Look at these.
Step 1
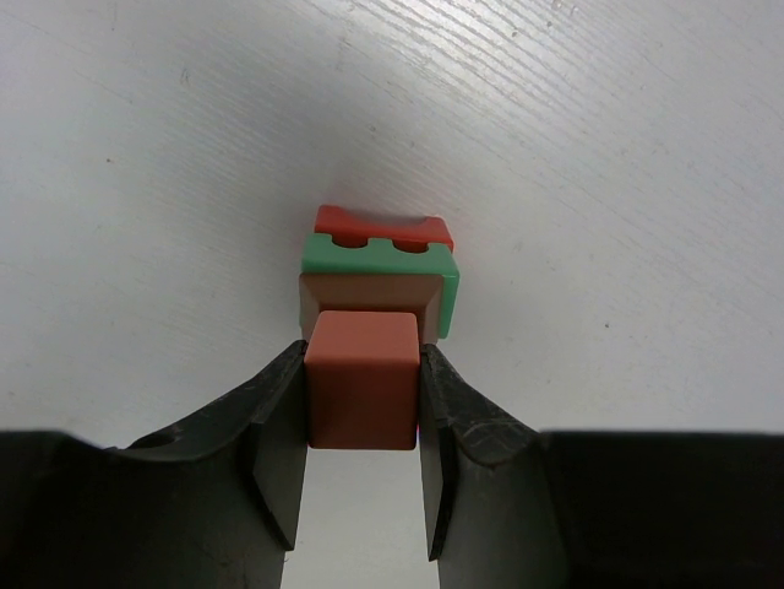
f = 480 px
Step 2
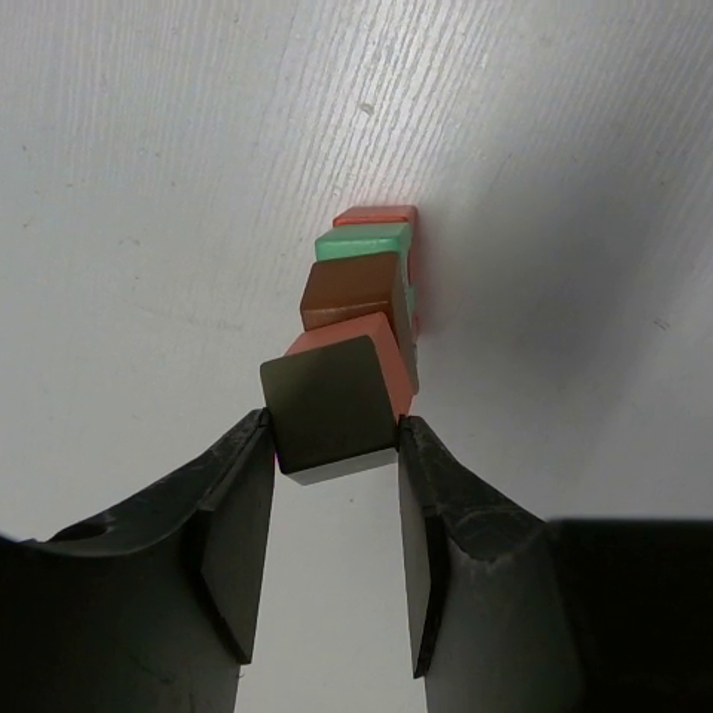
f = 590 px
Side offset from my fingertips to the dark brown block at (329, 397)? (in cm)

0.2 cm to the left

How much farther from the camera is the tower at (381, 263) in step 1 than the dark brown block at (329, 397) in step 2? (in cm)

3.6 cm

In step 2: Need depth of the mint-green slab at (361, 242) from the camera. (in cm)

19.9 cm

